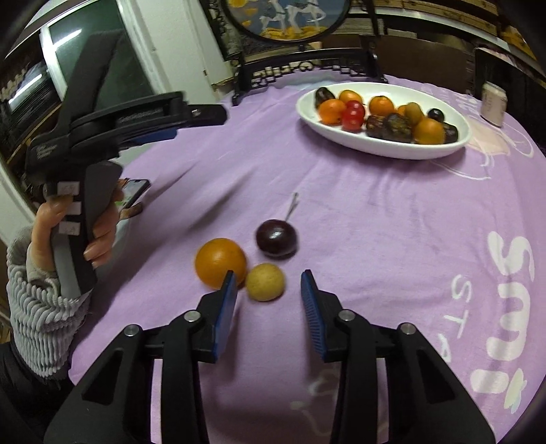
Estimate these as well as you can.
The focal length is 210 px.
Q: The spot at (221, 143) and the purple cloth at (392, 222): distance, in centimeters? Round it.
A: 27 centimeters
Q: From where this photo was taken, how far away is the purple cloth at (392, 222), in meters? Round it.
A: 0.15 meters
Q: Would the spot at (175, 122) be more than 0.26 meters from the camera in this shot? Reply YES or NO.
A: NO
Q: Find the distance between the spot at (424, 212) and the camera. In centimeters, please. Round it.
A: 14 centimeters
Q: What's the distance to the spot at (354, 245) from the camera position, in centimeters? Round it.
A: 14 centimeters
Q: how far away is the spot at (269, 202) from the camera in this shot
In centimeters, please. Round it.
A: 19 centimeters
